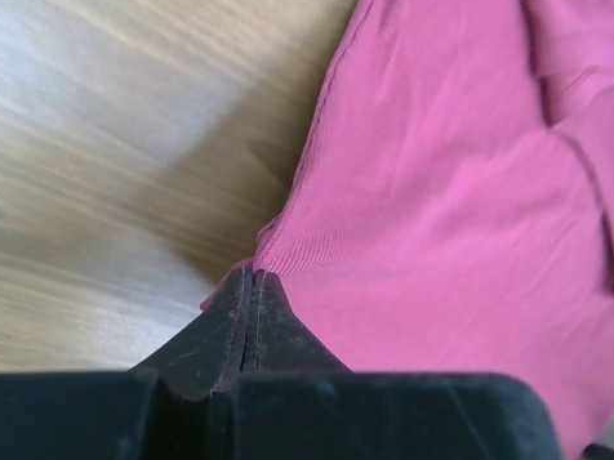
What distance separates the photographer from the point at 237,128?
0.23 metres

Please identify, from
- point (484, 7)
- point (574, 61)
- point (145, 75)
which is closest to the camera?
point (145, 75)

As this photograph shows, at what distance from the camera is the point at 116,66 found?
0.20 m

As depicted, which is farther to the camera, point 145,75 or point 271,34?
point 271,34

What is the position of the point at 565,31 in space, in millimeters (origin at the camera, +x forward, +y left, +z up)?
(301, -150, 116)

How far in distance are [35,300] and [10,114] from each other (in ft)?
0.24

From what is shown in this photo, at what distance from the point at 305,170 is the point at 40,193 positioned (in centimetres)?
11.5

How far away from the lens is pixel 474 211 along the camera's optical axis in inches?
12.01

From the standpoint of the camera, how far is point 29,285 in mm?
192

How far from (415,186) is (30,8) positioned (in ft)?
0.65

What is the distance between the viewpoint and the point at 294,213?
0.763 feet

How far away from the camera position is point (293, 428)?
3.1 cm

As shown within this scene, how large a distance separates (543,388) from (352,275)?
8.02 inches

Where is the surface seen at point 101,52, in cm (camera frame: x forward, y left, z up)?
(19.2, 8.1, 7.0)

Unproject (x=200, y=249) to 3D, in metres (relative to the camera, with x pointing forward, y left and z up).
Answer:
(0.227, 0.048, -0.009)

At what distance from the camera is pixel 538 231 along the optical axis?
34.0cm

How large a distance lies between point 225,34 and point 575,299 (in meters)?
0.31

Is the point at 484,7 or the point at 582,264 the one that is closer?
the point at 484,7

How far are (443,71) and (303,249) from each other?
129mm

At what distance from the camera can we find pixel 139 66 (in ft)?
0.66

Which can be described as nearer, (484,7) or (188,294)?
(188,294)

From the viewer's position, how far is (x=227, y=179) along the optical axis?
22.8 centimetres

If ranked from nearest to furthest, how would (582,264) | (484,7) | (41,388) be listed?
1. (41,388)
2. (484,7)
3. (582,264)
